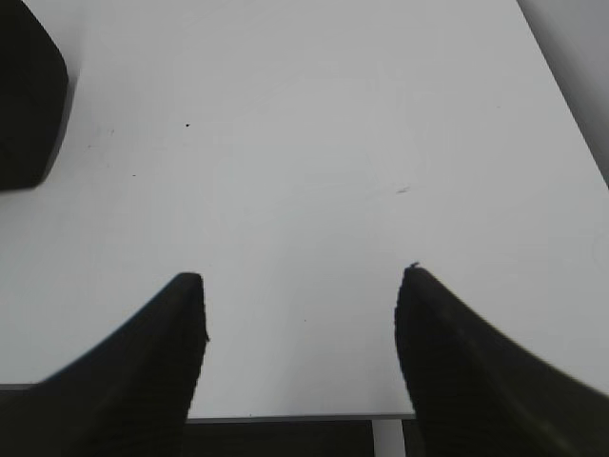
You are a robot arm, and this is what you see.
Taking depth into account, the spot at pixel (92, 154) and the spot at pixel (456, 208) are 32.9cm apart.
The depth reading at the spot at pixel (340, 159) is 42.4cm.
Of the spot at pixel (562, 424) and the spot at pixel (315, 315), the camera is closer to the spot at pixel (562, 424).
